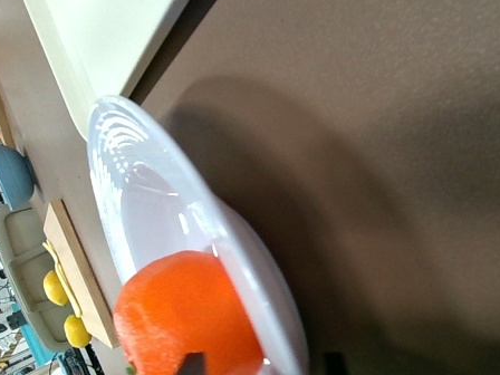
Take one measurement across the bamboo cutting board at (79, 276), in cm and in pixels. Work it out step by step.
True size ≈ 23.6 cm
Opposite edges: (49, 206), (109, 346)
Size in pixels = √((109 − 49)² + (346 − 206)²) = 152 px
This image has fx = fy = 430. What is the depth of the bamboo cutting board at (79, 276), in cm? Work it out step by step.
Depth = focal length × true size ÷ size in pixels = 430 × 23.6 ÷ 152 = 66.8 cm
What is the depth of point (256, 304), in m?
0.129
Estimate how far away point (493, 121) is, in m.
0.090
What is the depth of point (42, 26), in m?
0.319
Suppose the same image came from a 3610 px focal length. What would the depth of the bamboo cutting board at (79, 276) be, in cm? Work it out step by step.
Depth = focal length × true size ÷ size in pixels = 3610 × 23.6 ÷ 152 = 560.5 cm
